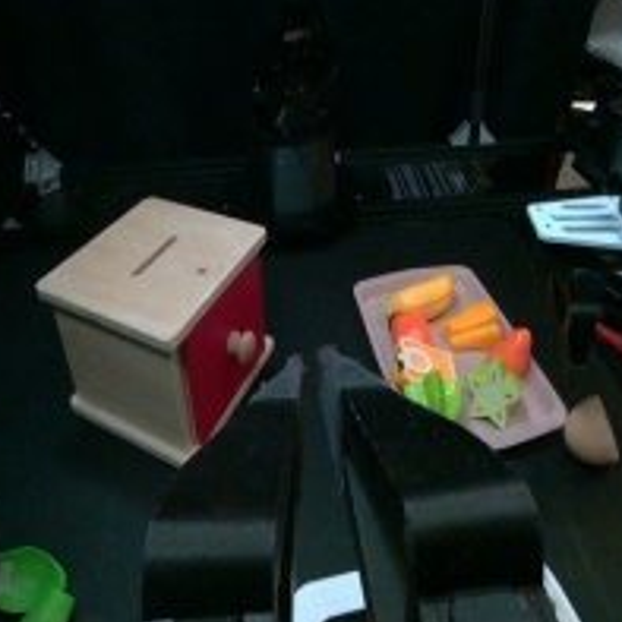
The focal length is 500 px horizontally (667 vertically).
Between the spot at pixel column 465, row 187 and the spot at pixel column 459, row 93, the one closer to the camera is the spot at pixel column 465, row 187.
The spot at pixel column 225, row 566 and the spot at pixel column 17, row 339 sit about 54.1cm from each other.
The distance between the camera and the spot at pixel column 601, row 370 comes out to 46.8cm.
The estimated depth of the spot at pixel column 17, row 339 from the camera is 52.0cm.
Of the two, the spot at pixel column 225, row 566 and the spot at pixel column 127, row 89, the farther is the spot at pixel column 127, row 89.
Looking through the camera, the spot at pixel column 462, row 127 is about 87.3cm away.
